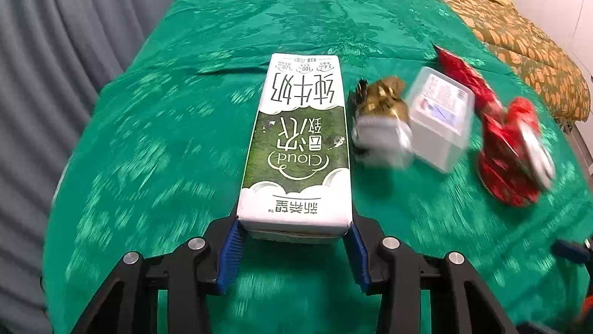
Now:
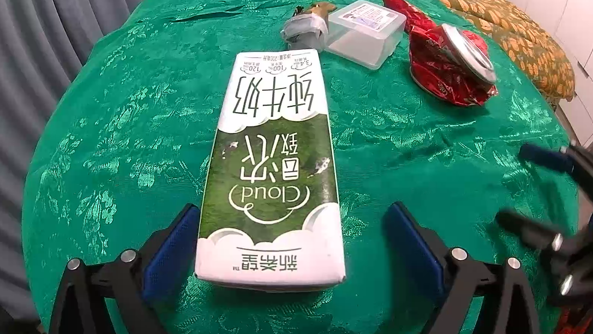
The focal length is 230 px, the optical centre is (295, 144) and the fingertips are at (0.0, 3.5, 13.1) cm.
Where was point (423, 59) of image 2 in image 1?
[491, 157]
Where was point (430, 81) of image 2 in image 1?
[496, 184]
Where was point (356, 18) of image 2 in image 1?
[434, 109]
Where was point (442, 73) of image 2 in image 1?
[507, 174]
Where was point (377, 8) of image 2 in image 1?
[444, 83]
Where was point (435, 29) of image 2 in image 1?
[511, 127]
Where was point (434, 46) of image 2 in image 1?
[510, 153]
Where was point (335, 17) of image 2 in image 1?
[415, 111]
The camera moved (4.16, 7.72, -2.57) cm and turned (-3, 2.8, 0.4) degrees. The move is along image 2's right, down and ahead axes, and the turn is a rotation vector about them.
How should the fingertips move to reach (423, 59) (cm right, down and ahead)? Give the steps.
Same point in image 1: (491, 157)
Lens distortion: too large to triangulate
Depth by eye ≈ 16.4 cm
Right of the camera ≈ 10.9 cm
Down from the camera ≈ -7.2 cm
From the fingertips = (right, down, depth) - fingertips = (10.9, -7.2, 16.4) - (0.0, 3.5, 13.1) = (10.9, -10.7, 3.3) cm
Would the fingertips close on that exact spot? no
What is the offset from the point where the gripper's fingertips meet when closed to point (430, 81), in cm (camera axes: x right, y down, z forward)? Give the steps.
Same point in image 1: (496, 184)
Lens distortion: too large to triangulate
Depth by eye ≈ 16.4 cm
Right of the camera ≈ 11.4 cm
Down from the camera ≈ -5.3 cm
From the fingertips = (right, down, depth) - fingertips = (11.4, -5.3, 16.4) - (0.0, 3.5, 13.1) = (11.4, -8.8, 3.3) cm
Would the fingertips close on that exact spot? no
